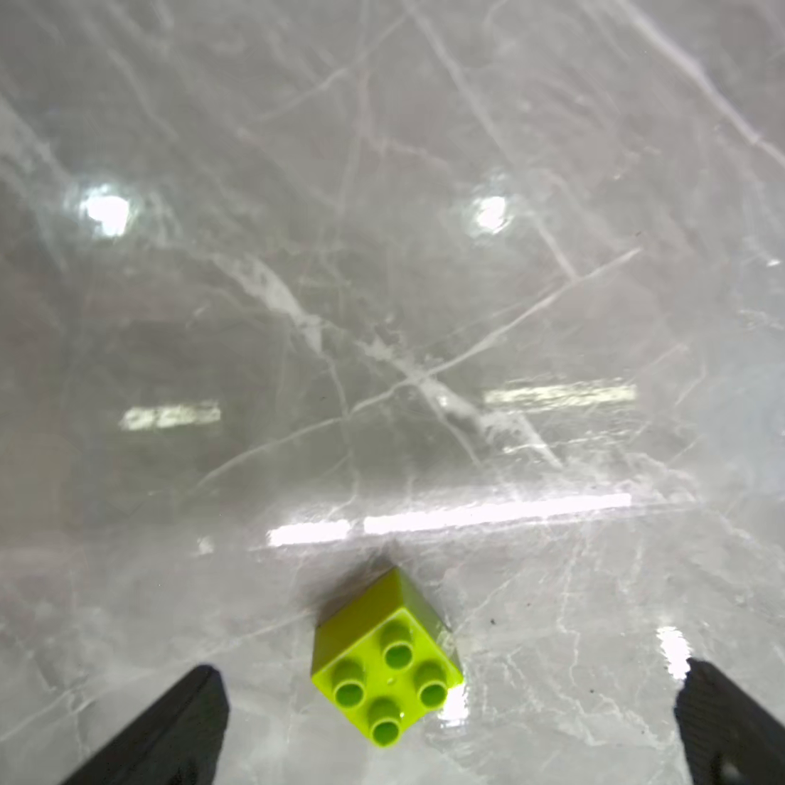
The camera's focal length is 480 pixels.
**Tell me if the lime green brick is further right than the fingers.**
No.

